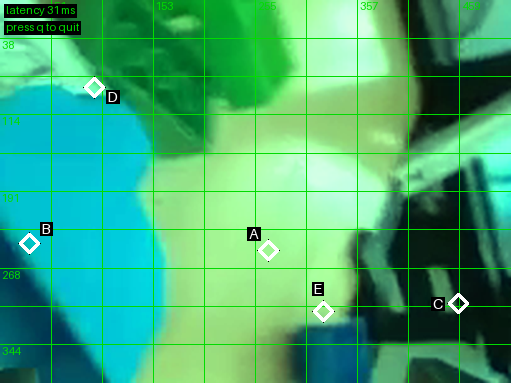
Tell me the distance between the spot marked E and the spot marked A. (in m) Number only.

0.067

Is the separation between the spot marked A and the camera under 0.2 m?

no

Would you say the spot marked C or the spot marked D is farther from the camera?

spot marked C

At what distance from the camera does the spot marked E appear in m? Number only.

0.410

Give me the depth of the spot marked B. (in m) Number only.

0.144

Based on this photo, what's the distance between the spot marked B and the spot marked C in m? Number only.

0.621

